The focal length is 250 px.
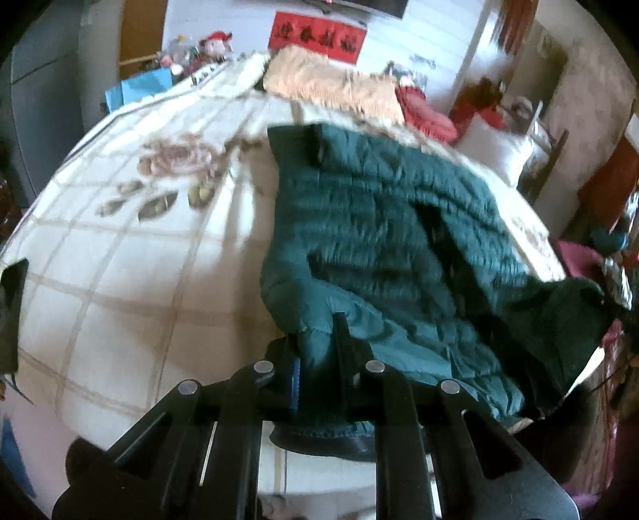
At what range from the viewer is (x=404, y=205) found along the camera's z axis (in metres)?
0.33

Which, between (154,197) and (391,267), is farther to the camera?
(154,197)

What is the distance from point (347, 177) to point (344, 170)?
0.47 inches

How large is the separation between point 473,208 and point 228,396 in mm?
441

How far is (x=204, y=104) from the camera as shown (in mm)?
552

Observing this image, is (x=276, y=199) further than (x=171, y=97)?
No

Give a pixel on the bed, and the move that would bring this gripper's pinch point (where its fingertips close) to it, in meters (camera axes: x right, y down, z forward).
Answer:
[120,280], offset (-0.203, -0.015, 0.065)

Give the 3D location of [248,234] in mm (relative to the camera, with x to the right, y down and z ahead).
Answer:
(-77, -31, 270)

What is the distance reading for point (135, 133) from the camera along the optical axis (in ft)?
1.22

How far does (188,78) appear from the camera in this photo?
0.66 meters

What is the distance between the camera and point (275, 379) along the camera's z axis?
7.5 centimetres

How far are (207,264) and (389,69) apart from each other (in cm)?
142.2

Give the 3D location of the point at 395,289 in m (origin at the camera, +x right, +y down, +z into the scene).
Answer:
(0.077, 0.027, 0.229)

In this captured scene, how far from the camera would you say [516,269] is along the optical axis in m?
0.32

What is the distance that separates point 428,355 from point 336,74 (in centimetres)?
117.9

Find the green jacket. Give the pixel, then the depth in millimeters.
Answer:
(399, 224), 294 millimeters

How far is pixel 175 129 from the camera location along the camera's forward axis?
1.374 ft

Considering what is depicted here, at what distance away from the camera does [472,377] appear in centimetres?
18.1
